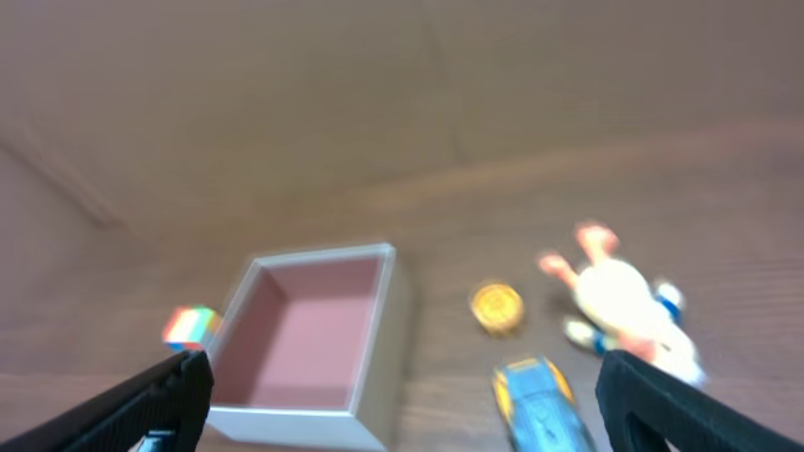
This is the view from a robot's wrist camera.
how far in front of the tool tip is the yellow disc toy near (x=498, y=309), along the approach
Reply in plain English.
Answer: Roughly 288 mm.
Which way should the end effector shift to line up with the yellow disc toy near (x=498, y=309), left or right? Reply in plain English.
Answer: Right!
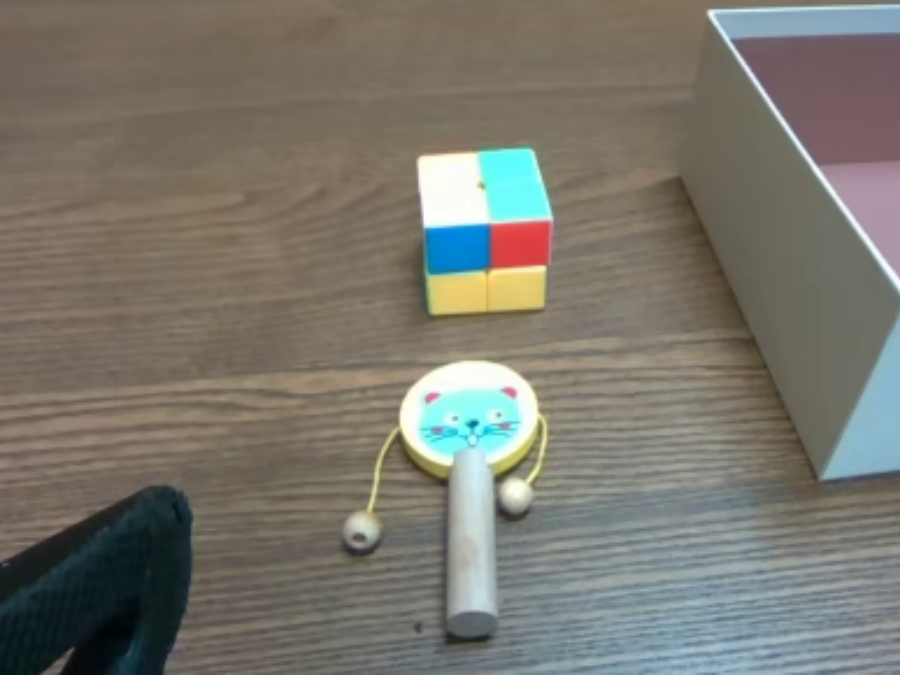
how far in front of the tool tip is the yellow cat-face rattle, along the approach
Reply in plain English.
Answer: Roughly 142 mm.
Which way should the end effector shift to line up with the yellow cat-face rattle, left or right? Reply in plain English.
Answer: Left!
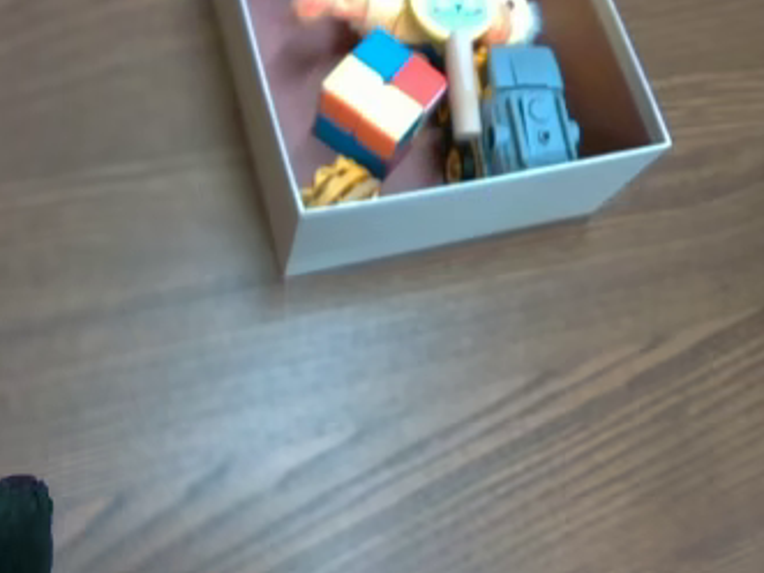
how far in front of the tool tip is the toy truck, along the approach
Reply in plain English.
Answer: Roughly 295 mm.
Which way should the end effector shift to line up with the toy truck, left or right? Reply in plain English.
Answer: Right!
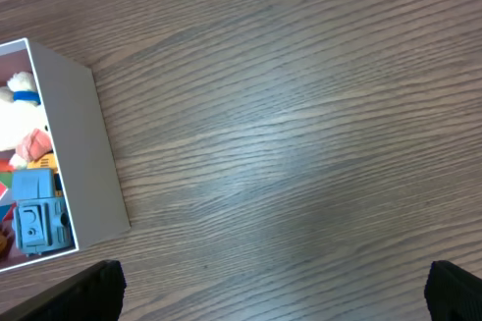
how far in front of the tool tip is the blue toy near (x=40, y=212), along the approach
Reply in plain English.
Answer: Roughly 175 mm.
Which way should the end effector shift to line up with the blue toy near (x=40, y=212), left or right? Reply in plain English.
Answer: Left!
